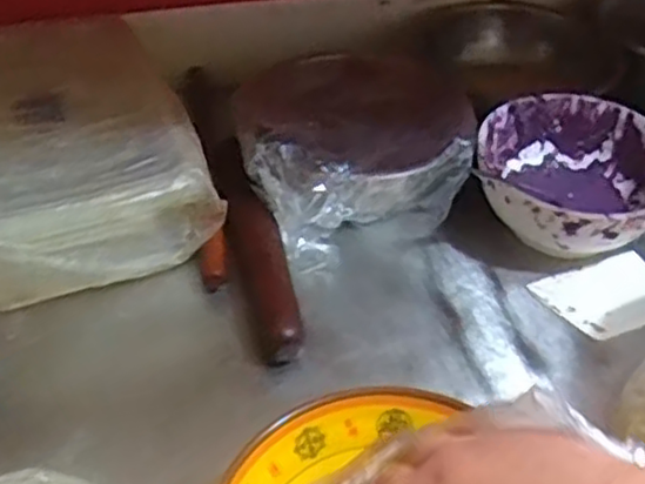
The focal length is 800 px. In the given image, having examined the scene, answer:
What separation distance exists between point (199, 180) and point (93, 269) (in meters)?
0.12

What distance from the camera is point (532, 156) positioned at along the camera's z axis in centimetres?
79.9

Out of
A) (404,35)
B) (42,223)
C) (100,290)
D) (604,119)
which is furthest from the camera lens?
(404,35)

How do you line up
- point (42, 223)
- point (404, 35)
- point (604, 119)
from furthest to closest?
point (404, 35) → point (604, 119) → point (42, 223)

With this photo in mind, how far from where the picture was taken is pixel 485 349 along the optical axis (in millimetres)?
647

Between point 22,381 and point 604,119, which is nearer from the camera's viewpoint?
point 22,381

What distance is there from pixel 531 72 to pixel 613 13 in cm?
16.1

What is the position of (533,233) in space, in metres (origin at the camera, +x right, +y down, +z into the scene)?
(0.183, -0.008, 0.685)

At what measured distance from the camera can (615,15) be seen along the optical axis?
1032 millimetres

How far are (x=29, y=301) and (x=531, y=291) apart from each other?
1.375ft

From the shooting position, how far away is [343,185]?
0.69 metres

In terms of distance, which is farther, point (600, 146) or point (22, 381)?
point (600, 146)

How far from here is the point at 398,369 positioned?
0.62 meters

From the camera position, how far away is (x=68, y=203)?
621 millimetres

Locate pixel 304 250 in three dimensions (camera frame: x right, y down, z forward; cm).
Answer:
(-1.5, 0.8, 69.4)

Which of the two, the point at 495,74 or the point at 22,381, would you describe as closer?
the point at 22,381

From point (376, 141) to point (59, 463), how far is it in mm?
394

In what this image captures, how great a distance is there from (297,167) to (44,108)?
231 mm

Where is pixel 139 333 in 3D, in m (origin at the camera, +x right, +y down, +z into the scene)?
(-0.152, 0.076, 0.667)

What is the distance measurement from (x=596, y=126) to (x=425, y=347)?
0.30m

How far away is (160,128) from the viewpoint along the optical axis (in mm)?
691

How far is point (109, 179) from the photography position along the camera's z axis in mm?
637

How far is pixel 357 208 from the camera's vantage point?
723 mm
